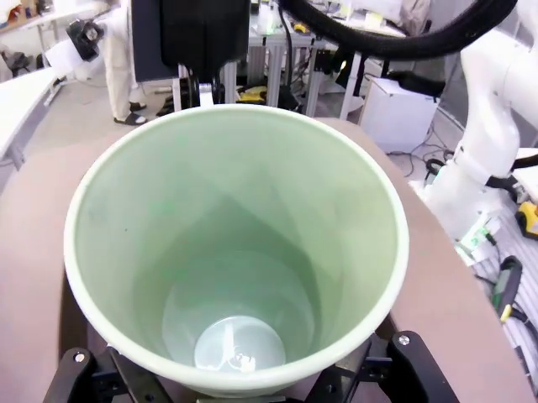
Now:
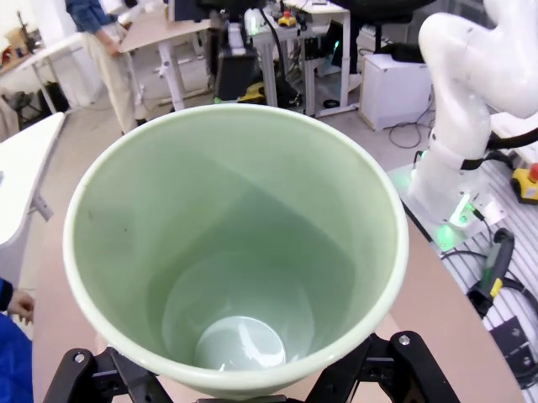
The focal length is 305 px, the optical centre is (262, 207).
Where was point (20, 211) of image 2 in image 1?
out of view
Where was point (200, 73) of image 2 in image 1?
hidden
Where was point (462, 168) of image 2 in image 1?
[487, 184]
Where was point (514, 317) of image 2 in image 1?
[518, 347]
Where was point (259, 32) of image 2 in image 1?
[273, 33]
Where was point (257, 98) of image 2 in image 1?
[258, 101]
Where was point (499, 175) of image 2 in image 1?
[505, 207]
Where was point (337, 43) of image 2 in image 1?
[344, 63]
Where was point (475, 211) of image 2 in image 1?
[487, 234]
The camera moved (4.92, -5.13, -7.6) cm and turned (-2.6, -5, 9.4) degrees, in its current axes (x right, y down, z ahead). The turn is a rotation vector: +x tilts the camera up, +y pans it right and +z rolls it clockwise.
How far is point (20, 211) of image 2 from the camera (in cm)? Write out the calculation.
Same point in image 1: out of view, so can't triangulate
Depth by eye ≈ 55.0 cm
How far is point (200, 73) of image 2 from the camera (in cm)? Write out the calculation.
Same point in image 1: hidden, so can't triangulate
Depth by eye ≈ 301.8 cm
